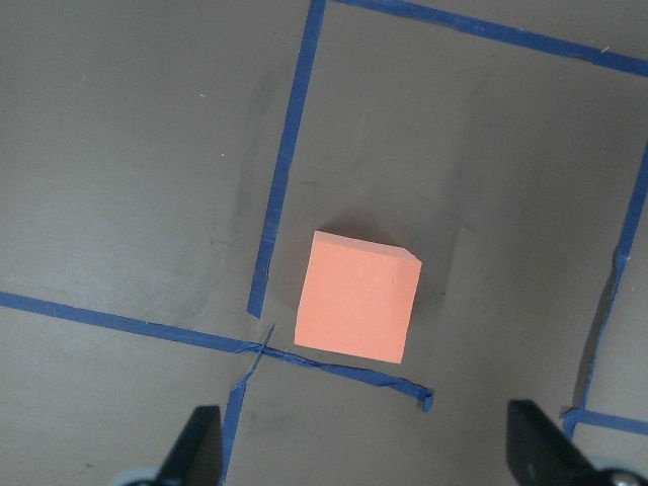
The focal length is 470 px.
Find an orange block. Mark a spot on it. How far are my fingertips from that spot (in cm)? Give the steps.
Where the fingertips would meet: pixel (361, 414), depth ≈ 16.0 cm
Orange block: pixel (358, 291), depth ≈ 25.9 cm
Ahead = object depth - fingertip depth = 25.9 - 16.0 = 9.9 cm
Right of the fingertips ≈ 0.6 cm
Down from the fingertips ≈ -3.2 cm
Straight-line distance = sqrt(ahead^2 + right^2 + down^2) = sqrt(9.9^2 + 0.6^2 + (-3.2)^2) = 10.4 cm
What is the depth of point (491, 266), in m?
0.32
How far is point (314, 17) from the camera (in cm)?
29.5
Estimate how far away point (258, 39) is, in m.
0.30
